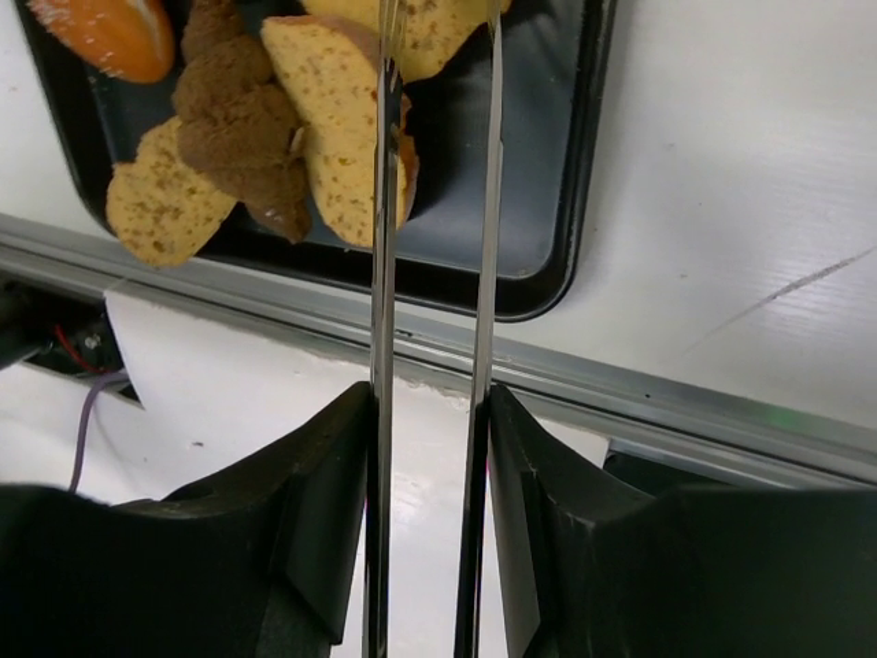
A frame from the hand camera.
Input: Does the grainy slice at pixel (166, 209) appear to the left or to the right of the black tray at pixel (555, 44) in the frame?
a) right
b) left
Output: b
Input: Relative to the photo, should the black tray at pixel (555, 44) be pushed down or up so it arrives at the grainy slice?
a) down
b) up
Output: a
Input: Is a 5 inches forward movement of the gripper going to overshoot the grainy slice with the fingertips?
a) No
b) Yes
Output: a
